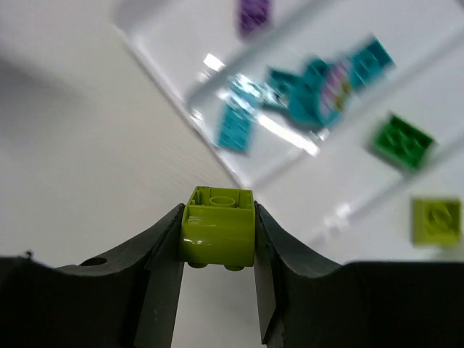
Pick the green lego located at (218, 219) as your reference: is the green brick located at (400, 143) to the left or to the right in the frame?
Right
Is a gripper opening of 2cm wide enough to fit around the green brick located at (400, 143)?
Nope
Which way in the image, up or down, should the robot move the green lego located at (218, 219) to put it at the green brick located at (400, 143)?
Up
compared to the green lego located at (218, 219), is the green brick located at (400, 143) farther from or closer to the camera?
Farther
